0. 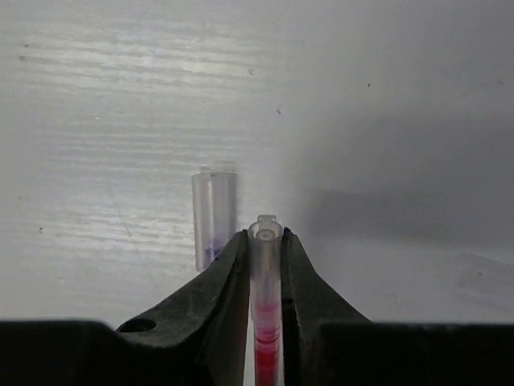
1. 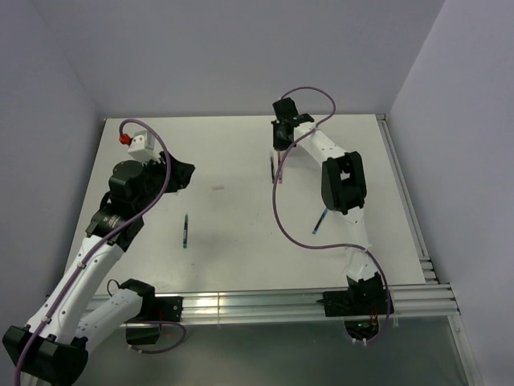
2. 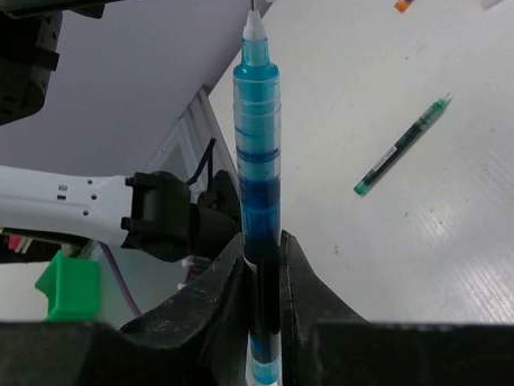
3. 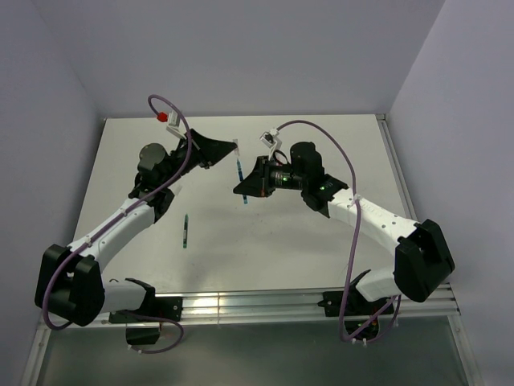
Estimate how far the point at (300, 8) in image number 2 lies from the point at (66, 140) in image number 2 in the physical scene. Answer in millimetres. approx. 435 mm
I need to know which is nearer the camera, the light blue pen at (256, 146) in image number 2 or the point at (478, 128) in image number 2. the light blue pen at (256, 146) in image number 2
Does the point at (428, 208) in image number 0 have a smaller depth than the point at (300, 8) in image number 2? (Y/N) Y
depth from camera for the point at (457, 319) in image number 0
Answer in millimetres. approx. 181 mm
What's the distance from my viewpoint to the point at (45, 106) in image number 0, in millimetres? approx. 182 mm
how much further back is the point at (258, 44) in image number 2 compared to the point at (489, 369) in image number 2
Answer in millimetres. approx. 51 mm
